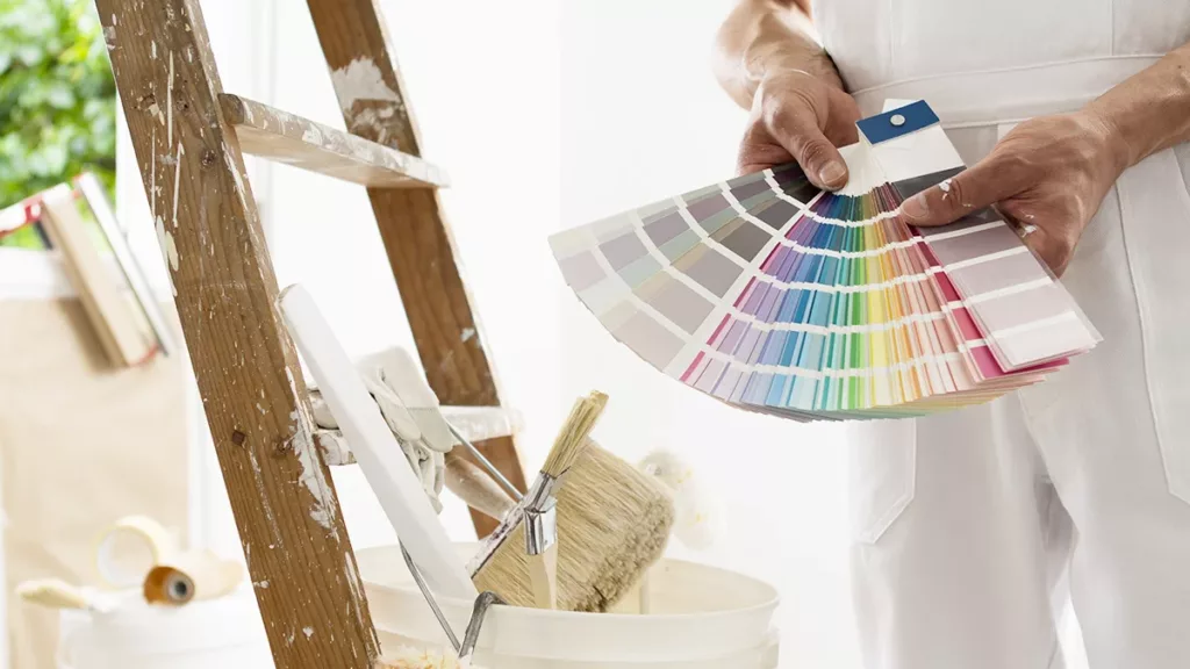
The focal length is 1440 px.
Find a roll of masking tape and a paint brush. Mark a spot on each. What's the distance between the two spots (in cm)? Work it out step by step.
Roll of masking tape: pixel (133, 552), depth ≈ 168.7 cm
Paint brush: pixel (538, 519), depth ≈ 106.4 cm
Offset across the image ≈ 51.4 cm
Depth offset = 168.7 - 106.4 = 62.3 cm
Straight-line distance = √(offset across the image² + depth offset²) = √(51.4² + 62.3²) = 80.8 cm
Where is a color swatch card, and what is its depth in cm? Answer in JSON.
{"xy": [831, 288], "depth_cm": 103.6}
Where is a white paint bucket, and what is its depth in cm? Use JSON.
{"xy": [166, 634], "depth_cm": 150.3}
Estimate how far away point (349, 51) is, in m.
1.436
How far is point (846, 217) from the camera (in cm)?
108.8
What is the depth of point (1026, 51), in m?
1.148
